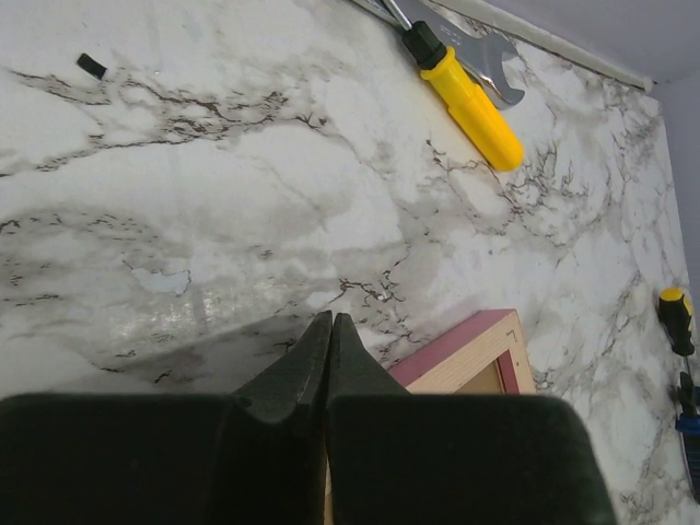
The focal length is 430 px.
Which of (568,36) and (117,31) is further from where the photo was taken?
(568,36)

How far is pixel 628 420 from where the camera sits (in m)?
0.351

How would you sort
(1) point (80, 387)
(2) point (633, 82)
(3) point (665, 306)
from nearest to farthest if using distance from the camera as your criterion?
(1) point (80, 387) < (3) point (665, 306) < (2) point (633, 82)

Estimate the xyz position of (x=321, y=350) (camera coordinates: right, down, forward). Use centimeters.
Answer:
(-0.8, 2.1, 10.7)

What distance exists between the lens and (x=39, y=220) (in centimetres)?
11.0

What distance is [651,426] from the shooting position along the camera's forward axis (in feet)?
1.257

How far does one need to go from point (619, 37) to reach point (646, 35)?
0.029 metres

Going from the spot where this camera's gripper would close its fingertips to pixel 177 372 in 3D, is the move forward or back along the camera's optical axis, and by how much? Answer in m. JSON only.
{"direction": "back", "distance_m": 0.021}

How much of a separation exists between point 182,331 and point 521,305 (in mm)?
200

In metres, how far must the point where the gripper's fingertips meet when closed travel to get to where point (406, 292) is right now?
0.056

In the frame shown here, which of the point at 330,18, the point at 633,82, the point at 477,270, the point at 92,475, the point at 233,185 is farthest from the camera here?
the point at 633,82

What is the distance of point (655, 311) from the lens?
0.424 meters

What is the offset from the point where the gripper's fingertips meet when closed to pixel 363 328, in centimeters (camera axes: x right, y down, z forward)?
(1.1, 0.6, 2.7)

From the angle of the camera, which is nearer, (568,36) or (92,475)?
(92,475)

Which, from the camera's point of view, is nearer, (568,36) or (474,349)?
(474,349)

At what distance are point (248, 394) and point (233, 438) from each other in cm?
4.0

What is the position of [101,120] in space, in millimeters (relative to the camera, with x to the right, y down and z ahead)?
(-72, -42, 121)

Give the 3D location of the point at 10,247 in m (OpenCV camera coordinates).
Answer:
(-0.085, -0.005, 0.105)

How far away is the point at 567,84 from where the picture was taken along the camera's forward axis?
33.7 cm

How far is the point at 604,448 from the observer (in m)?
0.316

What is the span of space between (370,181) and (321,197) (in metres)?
0.029

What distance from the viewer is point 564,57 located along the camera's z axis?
1.121 feet

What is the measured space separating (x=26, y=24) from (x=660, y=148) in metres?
0.586

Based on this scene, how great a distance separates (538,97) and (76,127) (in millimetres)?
291

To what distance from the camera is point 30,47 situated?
0.112 meters

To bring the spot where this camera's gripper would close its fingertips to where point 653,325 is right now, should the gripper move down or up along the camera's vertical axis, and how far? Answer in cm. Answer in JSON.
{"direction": "down", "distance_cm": 3.7}

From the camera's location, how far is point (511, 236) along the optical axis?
0.259 meters
